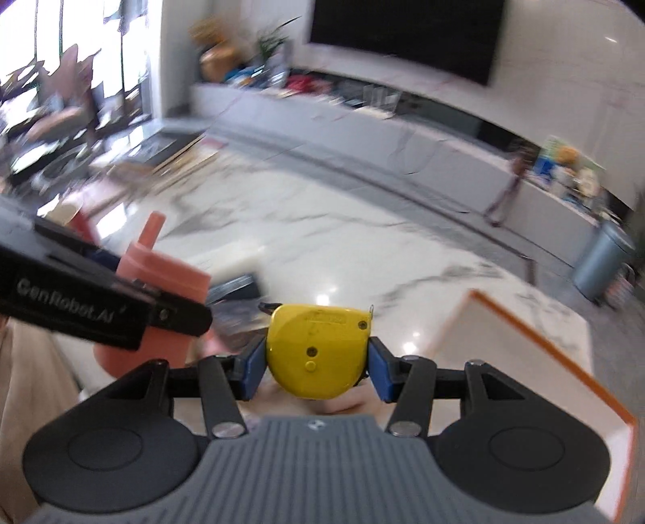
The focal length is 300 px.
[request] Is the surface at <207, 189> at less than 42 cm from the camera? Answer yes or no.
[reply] No
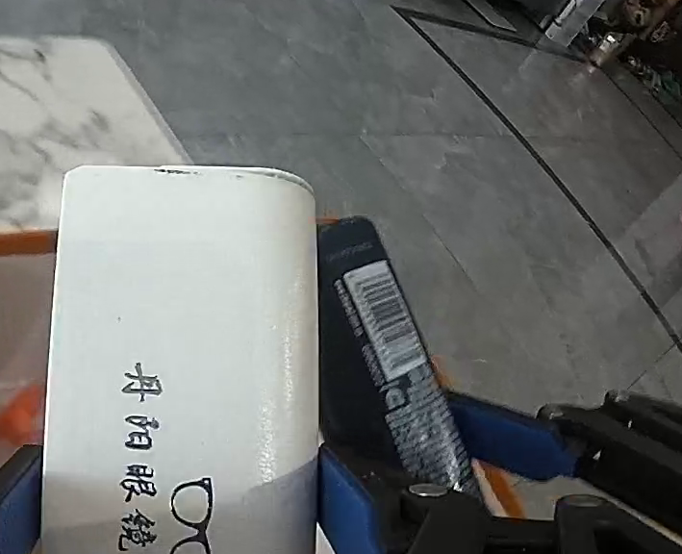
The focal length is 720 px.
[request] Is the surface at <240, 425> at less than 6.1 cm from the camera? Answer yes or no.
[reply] No
